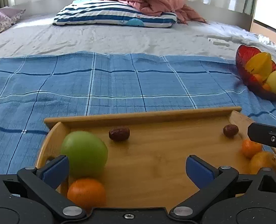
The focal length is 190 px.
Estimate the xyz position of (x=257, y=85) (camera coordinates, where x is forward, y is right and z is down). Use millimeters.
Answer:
(454, 338, -74)

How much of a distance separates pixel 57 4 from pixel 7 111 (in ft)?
4.45

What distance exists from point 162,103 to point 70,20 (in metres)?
0.84

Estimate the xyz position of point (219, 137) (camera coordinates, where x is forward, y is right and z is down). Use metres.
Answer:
(0.314, 0.145, 0.045)

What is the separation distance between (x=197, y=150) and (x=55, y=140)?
215mm

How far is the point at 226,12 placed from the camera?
1500 mm

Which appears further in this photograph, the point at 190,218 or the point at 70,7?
the point at 70,7

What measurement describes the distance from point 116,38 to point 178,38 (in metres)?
0.29

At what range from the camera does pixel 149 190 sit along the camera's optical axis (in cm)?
22.7

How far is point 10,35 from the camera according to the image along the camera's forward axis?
32.97 inches

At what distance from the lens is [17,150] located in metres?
0.25

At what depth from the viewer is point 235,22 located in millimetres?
1567

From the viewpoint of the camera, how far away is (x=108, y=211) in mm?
61

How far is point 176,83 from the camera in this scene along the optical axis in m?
0.46

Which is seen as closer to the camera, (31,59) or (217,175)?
(217,175)

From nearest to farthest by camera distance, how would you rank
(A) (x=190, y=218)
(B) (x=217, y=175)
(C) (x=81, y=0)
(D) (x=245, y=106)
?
(A) (x=190, y=218) → (B) (x=217, y=175) → (D) (x=245, y=106) → (C) (x=81, y=0)

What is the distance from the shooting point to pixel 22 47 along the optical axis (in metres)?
0.64
